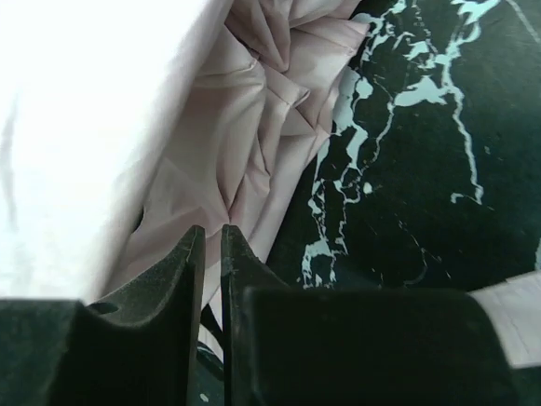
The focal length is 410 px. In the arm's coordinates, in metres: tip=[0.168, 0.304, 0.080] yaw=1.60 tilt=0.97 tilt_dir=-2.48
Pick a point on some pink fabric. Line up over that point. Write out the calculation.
Pink fabric: pixel (65, 93)
Where the gripper would land: (211, 234)
Gap right in the image ~ -0.005 m
Gap up in the image ~ 0.048 m
Image right, in the arm's axes = (cos(yaw), sin(yaw)) = (cos(1.60), sin(1.60)) = (-0.029, 1.000)
Image up, in the arm's axes = (-sin(yaw), cos(yaw)) = (-1.000, -0.029)
Move = gap right * image right + gap up * image up = -0.005 * (-0.029, 1.000) + 0.048 * (-1.000, -0.029) = (-0.048, -0.006) m
Goal = tip + move = (0.168, 0.304) + (-0.048, -0.006) = (0.120, 0.298) m
Distance to move = sqrt((-0.048)**2 + (-0.006)**2) = 0.048 m
Already lined up (within 0.02 m)? 0.048 >= 0.02, so no
